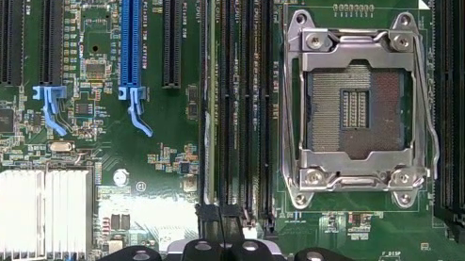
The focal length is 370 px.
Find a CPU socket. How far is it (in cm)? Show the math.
Location: (357, 128)
Endpoints: (359, 29), (359, 190)
Apparent span = 190 − 29 = 161 px
Real span ≈ 8.3 cm
Distance from the camera = focal length × real span ÷ apparent span = 370 × 8.3 ÷ 161 = 19.1 cm
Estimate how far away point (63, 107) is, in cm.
19.0
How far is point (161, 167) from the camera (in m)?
0.191
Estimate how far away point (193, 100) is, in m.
0.192
